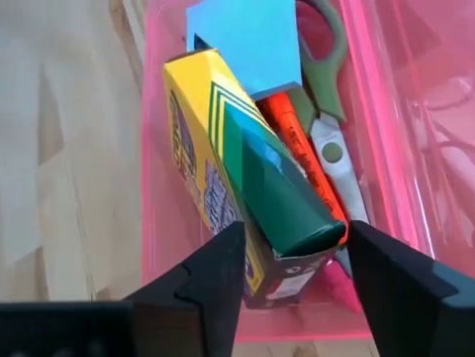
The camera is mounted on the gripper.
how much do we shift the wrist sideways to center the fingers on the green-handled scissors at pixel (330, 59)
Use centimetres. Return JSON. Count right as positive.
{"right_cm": 2.5}
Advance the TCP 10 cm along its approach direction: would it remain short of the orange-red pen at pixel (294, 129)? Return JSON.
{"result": false}
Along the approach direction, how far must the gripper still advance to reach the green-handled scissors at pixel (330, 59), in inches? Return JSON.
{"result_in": 4.2}
